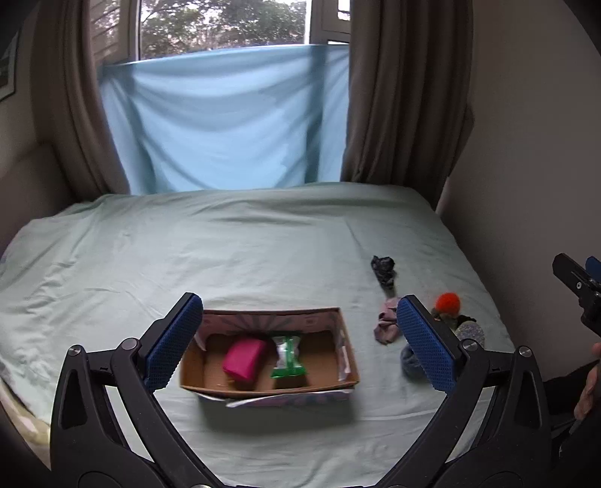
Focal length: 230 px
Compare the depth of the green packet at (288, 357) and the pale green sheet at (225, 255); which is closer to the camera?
green packet
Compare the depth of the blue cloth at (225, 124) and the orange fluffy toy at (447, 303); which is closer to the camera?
orange fluffy toy
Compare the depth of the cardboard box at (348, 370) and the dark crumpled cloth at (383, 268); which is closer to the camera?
cardboard box
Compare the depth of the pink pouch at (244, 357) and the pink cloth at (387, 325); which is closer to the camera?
pink pouch
